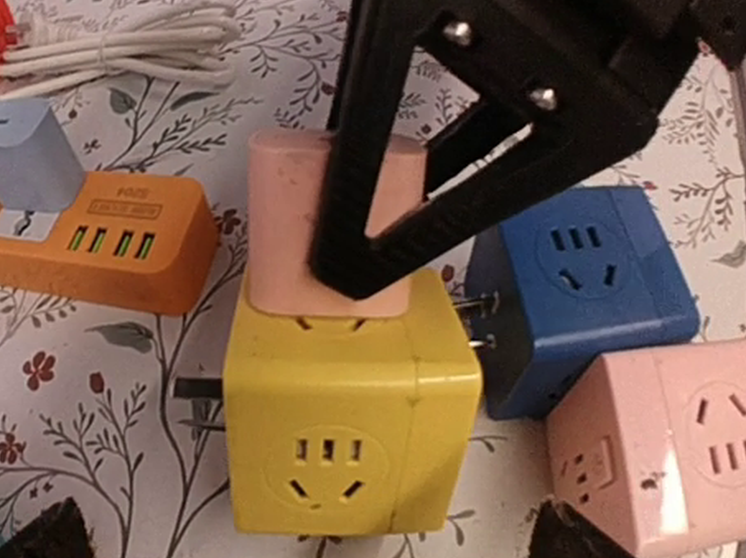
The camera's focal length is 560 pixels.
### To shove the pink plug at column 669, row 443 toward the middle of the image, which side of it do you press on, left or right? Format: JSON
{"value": "right"}

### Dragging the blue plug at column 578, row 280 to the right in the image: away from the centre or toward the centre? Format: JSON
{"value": "away from the centre"}

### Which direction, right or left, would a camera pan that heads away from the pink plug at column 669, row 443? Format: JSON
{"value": "left"}

